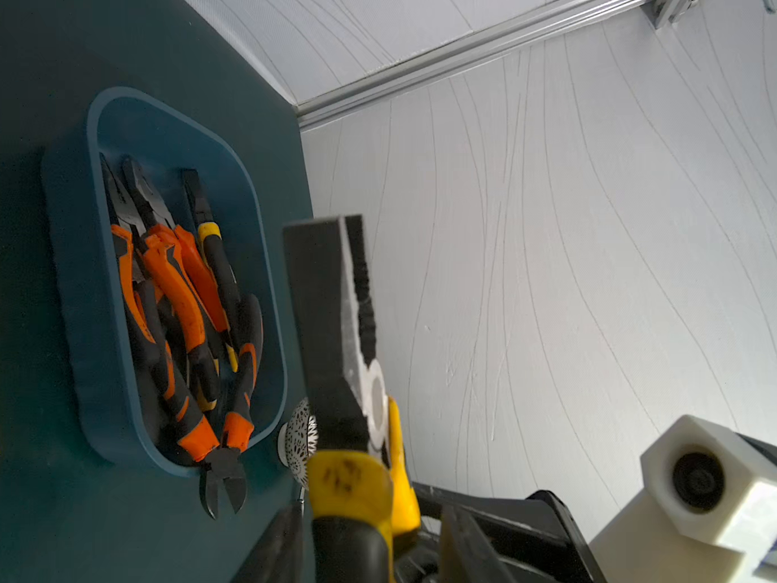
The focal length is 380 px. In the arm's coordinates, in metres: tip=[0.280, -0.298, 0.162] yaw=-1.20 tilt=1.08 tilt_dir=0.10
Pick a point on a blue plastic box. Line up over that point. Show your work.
Blue plastic box: pixel (130, 125)
Going straight down, the gripper lands at: (251, 551)
Offset right in the picture ≈ -0.133 m
Offset up in the picture ≈ 0.253 m
Picture right, in the arm's axes = (cos(yaw), sin(yaw)) = (cos(-1.20), sin(-1.20)) = (0.362, -0.932)
Picture up, in the arm's axes = (-sin(yaw), cos(yaw)) = (0.932, 0.362)
Move = offset right × picture right + offset up × picture up = -0.133 × (0.362, -0.932) + 0.253 × (0.932, 0.362) = (0.188, 0.216) m
Target = tip + move = (0.280, -0.298) + (0.188, 0.216) = (0.468, -0.082) m
Distance to move = √(0.188² + 0.216²) = 0.286 m
Lined up before the move (within 0.02 m)? 0.286 ≥ 0.02, so no
